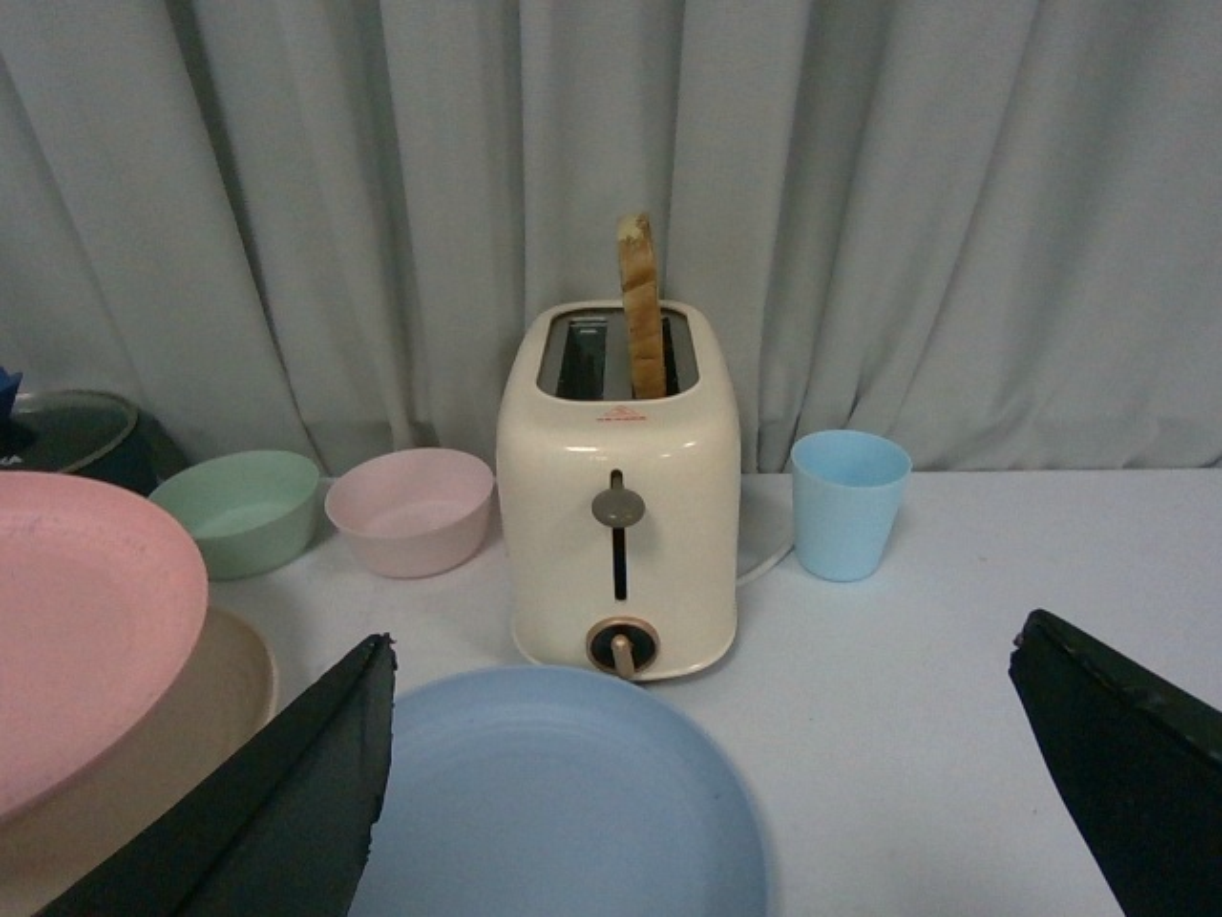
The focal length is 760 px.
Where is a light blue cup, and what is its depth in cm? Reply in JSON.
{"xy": [850, 501], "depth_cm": 46.7}
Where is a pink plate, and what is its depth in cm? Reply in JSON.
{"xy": [77, 612], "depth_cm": 36.3}
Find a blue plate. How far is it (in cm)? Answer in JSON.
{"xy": [556, 805], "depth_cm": 36.3}
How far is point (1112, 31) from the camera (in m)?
0.443
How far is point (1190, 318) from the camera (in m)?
0.533
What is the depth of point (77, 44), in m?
0.438
